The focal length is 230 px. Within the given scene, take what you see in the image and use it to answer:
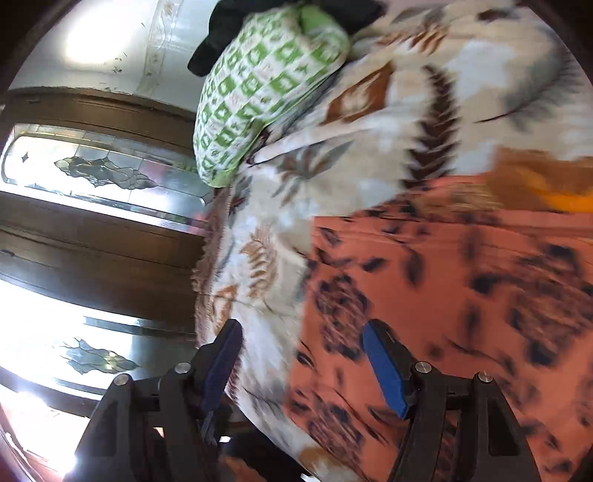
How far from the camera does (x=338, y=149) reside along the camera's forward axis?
0.265 m

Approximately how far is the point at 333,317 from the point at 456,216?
13.5 cm

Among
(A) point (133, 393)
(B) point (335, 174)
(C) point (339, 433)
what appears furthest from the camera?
(B) point (335, 174)

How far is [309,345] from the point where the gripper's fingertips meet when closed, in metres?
0.102

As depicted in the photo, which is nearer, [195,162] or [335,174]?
[335,174]

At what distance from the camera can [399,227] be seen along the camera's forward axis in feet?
0.548

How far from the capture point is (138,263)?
2.611 feet

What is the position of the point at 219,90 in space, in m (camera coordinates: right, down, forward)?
(-0.165, -0.348, 0.346)

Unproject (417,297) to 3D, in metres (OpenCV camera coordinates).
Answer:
(0.080, 0.025, 0.142)

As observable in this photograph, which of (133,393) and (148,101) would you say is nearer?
(133,393)

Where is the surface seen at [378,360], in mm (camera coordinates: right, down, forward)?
(34, 43, 88)

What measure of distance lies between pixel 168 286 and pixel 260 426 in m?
0.800

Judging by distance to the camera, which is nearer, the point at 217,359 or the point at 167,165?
the point at 217,359

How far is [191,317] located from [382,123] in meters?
1.047

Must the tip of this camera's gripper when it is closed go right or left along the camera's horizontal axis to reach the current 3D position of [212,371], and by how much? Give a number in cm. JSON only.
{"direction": "left", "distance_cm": 3.4}

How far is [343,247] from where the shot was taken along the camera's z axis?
20.6 centimetres

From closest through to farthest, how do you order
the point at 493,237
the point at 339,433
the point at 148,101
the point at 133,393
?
the point at 133,393 < the point at 493,237 < the point at 339,433 < the point at 148,101

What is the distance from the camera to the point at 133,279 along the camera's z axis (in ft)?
2.568

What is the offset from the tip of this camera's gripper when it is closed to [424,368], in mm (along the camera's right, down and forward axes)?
(46, 4, -59)

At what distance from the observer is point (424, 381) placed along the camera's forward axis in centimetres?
6.4

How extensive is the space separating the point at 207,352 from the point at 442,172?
20.3 centimetres

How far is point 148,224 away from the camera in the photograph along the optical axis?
82.3cm

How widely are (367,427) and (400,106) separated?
32.2 centimetres

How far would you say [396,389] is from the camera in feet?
0.228

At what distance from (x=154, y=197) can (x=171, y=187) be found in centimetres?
9.2

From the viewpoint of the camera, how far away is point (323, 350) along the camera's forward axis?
20.4cm

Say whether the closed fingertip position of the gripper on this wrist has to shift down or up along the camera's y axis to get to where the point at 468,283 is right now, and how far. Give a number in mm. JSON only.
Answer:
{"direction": "up", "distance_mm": 23}
